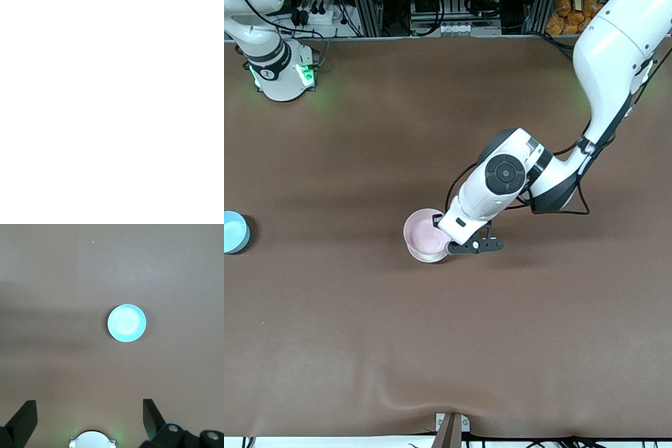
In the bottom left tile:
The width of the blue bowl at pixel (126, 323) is 0.123 meters.
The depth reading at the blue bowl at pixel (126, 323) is 0.599 meters.
